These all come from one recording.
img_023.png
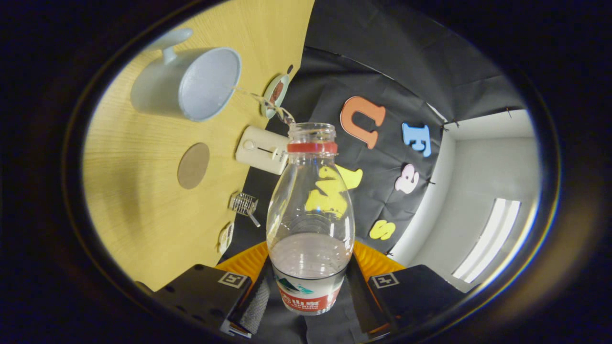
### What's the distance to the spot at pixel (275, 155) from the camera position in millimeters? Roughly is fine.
450 millimeters

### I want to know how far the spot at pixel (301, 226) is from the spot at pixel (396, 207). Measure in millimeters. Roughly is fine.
1258 millimeters

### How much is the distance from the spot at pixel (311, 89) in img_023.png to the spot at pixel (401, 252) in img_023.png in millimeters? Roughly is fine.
2056 millimeters

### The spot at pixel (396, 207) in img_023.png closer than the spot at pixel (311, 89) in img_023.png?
no

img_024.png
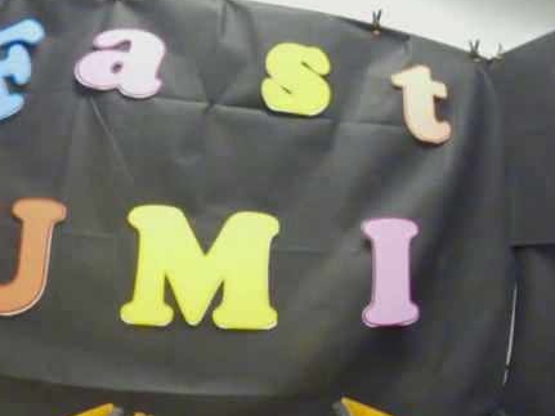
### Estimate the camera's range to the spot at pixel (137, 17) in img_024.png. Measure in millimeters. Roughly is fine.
1086 millimeters

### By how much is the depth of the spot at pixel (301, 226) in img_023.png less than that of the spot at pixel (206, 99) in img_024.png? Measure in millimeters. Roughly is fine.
955 millimeters

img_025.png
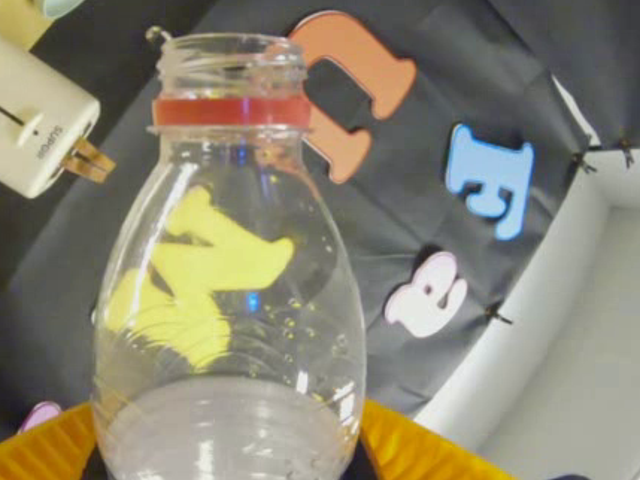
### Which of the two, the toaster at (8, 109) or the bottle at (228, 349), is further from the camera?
the toaster

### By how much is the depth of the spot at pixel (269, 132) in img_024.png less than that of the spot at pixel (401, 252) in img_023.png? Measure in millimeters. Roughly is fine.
393 millimeters

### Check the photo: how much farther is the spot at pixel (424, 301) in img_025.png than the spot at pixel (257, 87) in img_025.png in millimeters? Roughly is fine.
1196 millimeters

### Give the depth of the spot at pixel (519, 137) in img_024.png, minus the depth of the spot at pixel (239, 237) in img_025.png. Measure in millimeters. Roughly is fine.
1066 millimeters

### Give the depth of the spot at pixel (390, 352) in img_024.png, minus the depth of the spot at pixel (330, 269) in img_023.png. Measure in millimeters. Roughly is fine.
873 millimeters

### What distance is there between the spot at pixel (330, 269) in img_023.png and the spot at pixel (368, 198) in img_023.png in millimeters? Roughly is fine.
1007 millimeters

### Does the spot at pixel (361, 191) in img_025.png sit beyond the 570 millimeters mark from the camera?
yes

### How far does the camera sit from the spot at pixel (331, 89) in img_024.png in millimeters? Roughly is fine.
1136 millimeters

